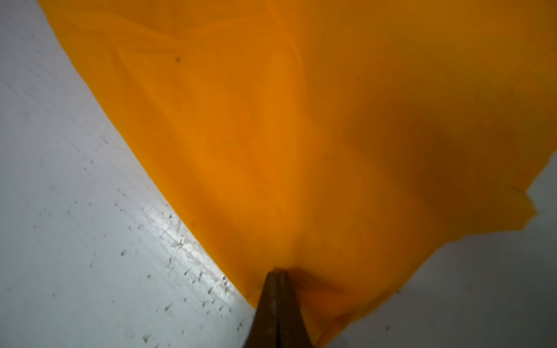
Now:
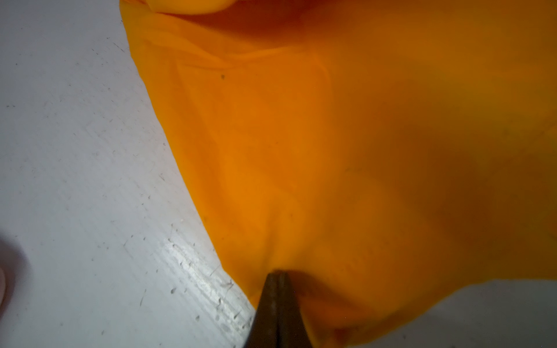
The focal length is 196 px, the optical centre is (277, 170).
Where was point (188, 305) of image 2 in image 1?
[139, 266]
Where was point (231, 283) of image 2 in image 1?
[181, 243]
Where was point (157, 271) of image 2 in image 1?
[105, 235]
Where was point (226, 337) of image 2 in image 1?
[177, 291]
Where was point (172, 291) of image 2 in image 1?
[122, 254]
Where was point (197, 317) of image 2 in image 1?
[149, 275]
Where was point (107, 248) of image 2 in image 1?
[50, 215]
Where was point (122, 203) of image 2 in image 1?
[62, 168]
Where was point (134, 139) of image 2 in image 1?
[70, 98]
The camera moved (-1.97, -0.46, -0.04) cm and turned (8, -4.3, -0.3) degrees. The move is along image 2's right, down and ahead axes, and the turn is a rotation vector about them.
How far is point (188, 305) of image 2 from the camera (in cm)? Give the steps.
Match in image 1: (139, 266)
Lens distortion: small, but non-square pixels can throw off triangulation
Depth ~ 10.3 cm
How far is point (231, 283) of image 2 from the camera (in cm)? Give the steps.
Match in image 1: (181, 243)
Lens distortion: small, but non-square pixels can throw off triangulation
Depth ~ 10.2 cm
